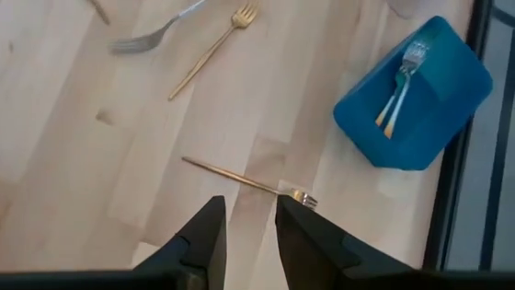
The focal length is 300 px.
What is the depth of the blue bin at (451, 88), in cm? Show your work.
True size ≈ 19.3 cm
Edge pixels: (364, 153), (470, 49)
Size in pixels = sqrt((470 - 364)^2 + (153 - 49)^2) = 148 px
Distance from the camera = focal length * true size / size in pixels = 300 * 19.3 / 148 = 39.1 cm
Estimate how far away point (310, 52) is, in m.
0.41
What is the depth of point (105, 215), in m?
0.33
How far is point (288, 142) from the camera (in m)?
0.39
